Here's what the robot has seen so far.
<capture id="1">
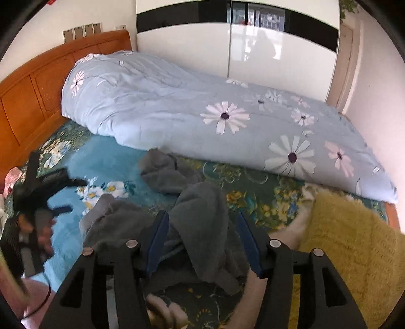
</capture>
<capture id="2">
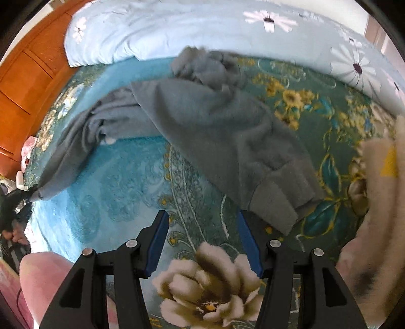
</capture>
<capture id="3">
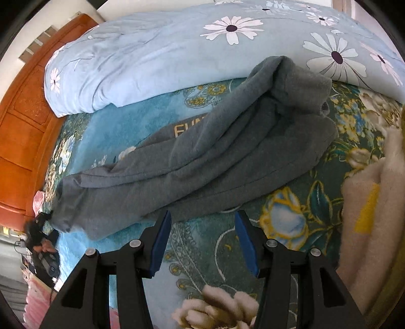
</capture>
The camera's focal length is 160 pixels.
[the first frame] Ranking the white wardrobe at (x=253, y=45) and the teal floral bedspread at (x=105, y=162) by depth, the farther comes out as the white wardrobe.
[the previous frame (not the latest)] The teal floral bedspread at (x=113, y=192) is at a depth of 24 centimeters.
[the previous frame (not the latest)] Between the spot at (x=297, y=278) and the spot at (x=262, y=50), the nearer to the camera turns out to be the spot at (x=297, y=278).
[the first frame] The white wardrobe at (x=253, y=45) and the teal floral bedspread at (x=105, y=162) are 148 centimeters apart.
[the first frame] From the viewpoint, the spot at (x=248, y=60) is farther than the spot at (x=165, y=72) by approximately 28 centimeters.
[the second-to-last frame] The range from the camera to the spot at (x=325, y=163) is 18 centimeters.
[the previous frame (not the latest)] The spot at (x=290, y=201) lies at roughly 16 centimeters from the camera.
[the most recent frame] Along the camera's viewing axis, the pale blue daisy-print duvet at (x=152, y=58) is 36 centimeters out.
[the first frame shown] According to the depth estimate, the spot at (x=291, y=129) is 50 centimeters from the camera.
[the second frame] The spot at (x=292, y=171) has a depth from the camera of 17 centimeters.
